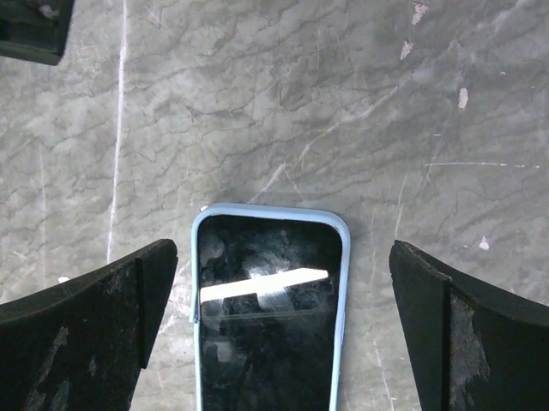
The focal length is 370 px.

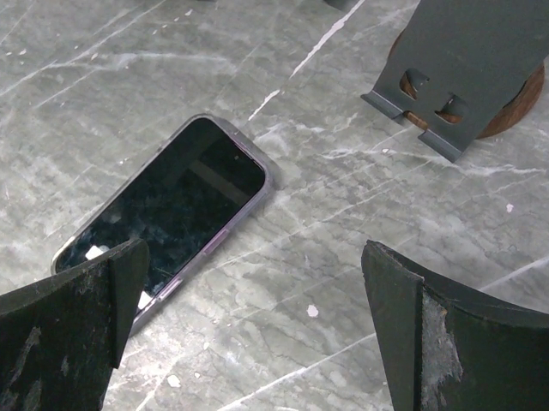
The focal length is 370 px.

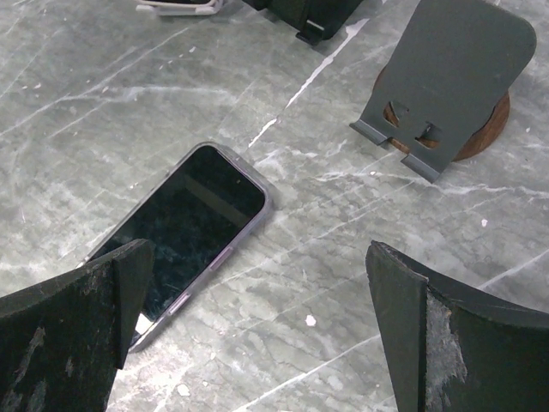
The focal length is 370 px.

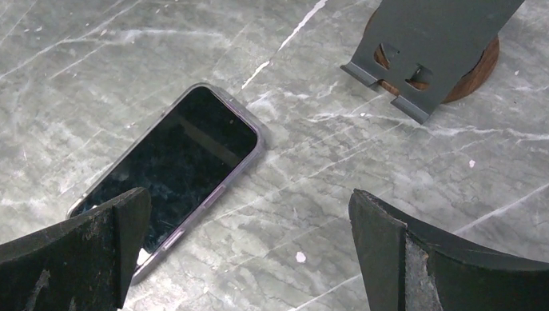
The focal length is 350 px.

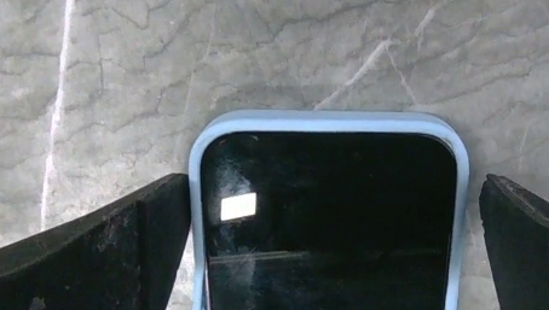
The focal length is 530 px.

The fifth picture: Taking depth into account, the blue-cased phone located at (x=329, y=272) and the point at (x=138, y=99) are 7.4 centimetres apart.
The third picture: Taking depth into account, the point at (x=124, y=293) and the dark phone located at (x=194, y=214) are 14.2 centimetres apart.
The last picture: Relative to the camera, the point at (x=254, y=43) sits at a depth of 14.3 centimetres.
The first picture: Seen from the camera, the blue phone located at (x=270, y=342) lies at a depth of 19.3 centimetres.
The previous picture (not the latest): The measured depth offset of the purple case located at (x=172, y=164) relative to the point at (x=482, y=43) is 4.9 centimetres.
